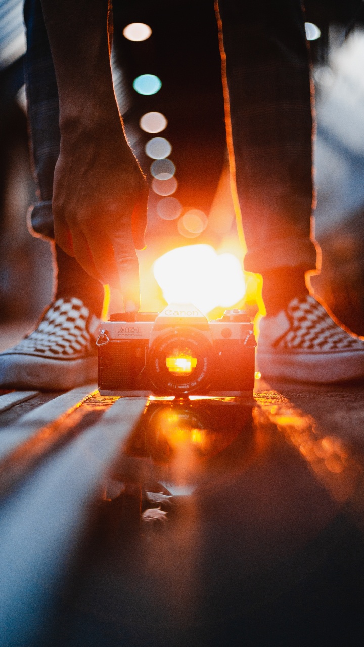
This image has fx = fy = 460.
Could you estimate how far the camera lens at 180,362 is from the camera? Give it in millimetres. 408 millimetres
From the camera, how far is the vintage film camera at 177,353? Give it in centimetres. 40.5 centimetres
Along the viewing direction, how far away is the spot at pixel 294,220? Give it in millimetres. 498 millimetres
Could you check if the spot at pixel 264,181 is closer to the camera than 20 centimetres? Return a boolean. false
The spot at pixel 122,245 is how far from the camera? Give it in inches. 14.8 inches
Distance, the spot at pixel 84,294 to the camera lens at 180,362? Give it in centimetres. 17.5 centimetres
